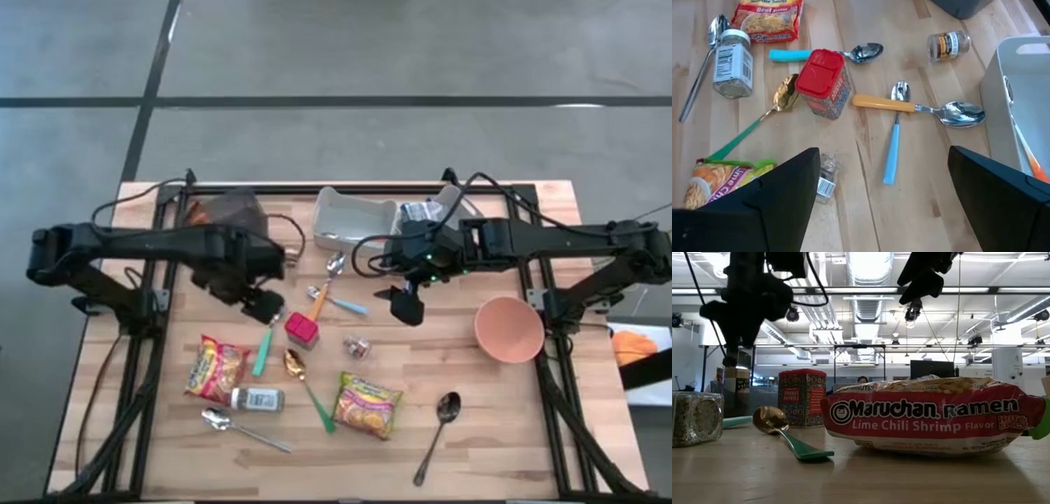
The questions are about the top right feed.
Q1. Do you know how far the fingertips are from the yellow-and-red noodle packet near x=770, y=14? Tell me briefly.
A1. Roughly 401 millimeters.

